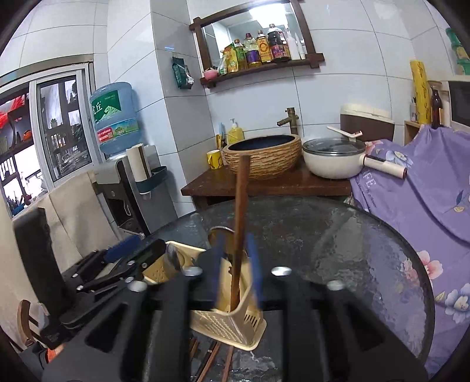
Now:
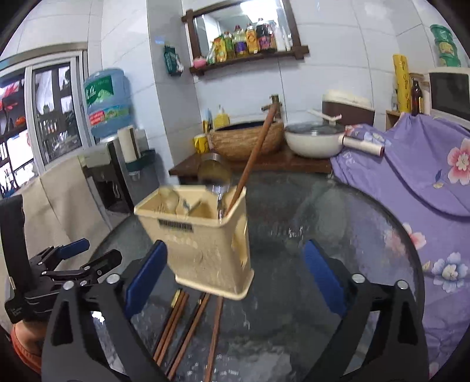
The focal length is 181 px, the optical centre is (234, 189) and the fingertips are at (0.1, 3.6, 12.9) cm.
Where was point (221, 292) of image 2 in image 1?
[232, 343]
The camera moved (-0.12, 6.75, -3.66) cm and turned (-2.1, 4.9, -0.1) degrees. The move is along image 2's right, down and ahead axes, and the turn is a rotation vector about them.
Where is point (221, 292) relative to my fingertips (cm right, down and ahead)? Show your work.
In image 1: (232, 343)
Lens distortion: too large to triangulate
Depth ≈ 24.7 cm
Right of the camera ≈ -2.1 cm
Down from the camera ≈ 15.9 cm
Offset = (right, down, depth) − fingertips = (-2.1, 15.9, 24.7) − (0.1, 3.6, 12.9) = (-2.2, 12.3, 11.8) cm
Would the fingertips close on that exact spot? no
